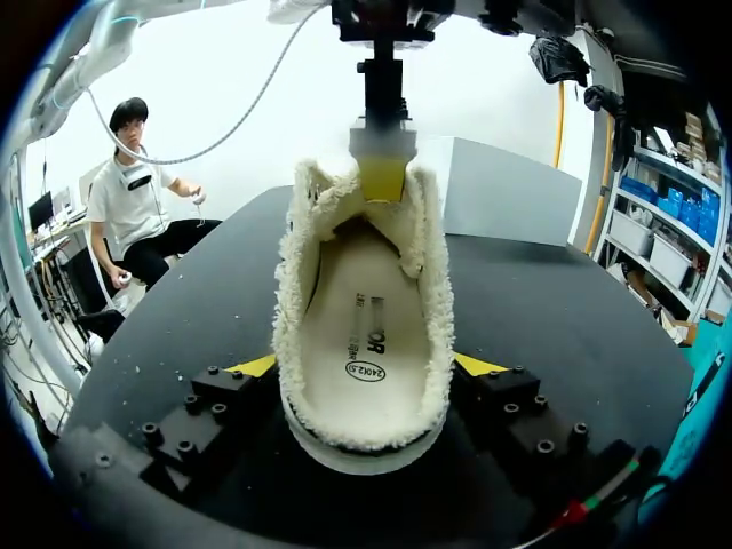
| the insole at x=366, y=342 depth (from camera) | 111 millimeters |
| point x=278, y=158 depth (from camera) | 1180 millimeters |
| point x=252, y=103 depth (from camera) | 983 millimeters |
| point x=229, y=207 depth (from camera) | 1289 millimeters |
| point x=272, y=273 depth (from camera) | 213 millimeters |
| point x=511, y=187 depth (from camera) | 298 millimeters |
